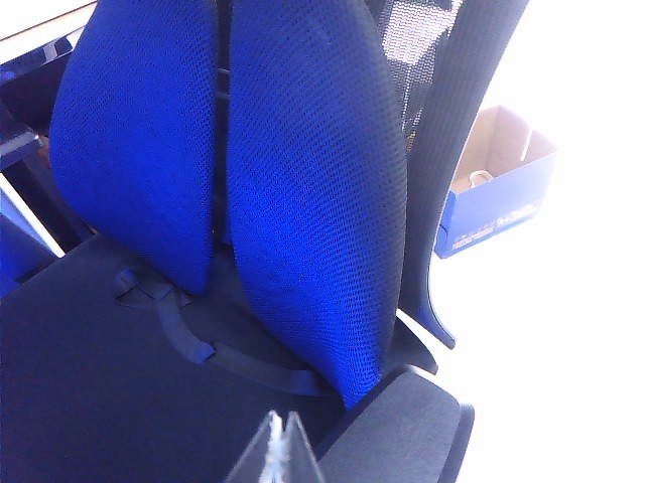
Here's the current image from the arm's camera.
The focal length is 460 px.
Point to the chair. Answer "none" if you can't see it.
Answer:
(302,171)
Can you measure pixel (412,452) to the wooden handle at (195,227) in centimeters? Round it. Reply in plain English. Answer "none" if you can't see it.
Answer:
none
